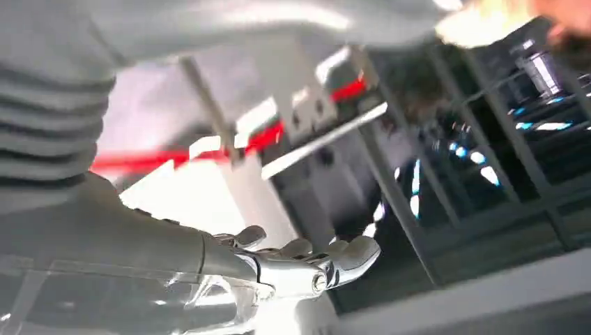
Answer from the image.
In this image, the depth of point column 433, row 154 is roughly 3.50 m.
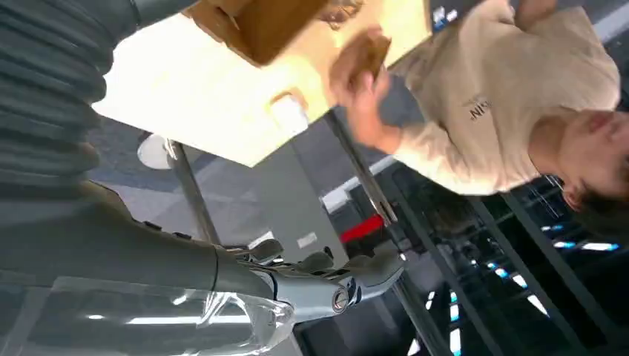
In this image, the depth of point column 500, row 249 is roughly 3.25 m.
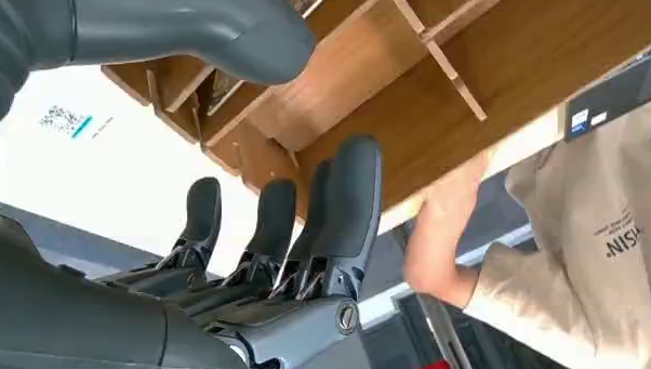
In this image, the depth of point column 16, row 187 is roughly 0.31 m.
